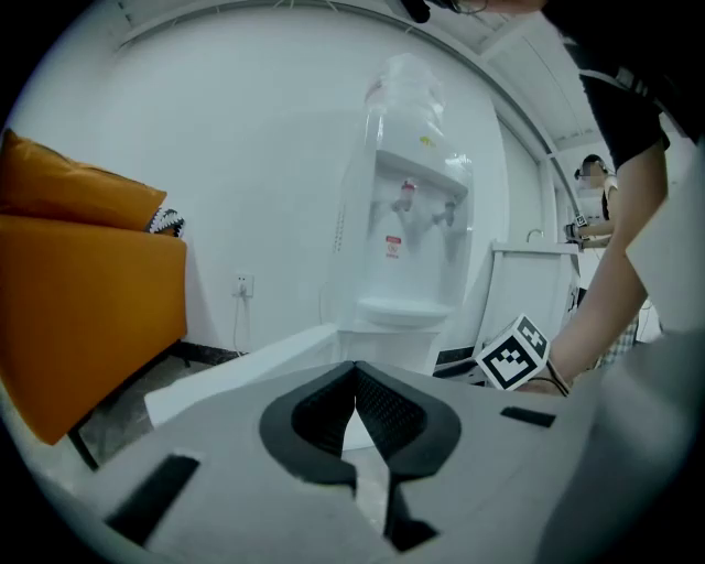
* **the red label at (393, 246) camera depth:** 0.329 m
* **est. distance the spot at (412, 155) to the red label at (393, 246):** 0.193 m
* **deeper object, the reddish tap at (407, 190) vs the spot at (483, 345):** the spot at (483, 345)
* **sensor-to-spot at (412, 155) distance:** 0.279 m
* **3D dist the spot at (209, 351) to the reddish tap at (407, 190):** 0.909 m
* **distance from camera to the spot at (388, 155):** 0.274 m
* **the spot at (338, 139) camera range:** 0.580 m
